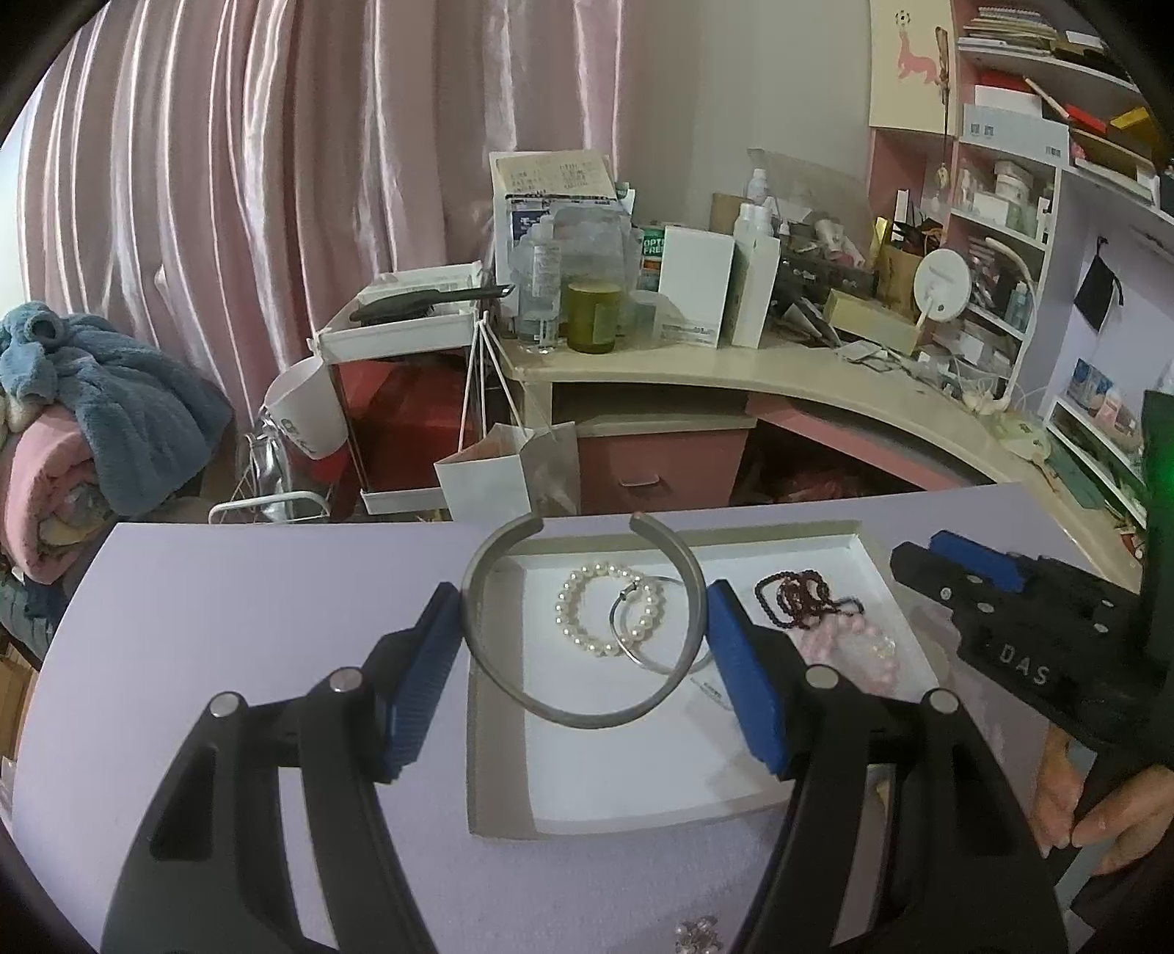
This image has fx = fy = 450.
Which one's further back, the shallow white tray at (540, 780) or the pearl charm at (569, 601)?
the pearl charm
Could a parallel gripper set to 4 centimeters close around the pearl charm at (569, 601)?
no
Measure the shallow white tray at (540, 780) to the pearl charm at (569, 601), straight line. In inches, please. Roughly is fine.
approximately 5 inches
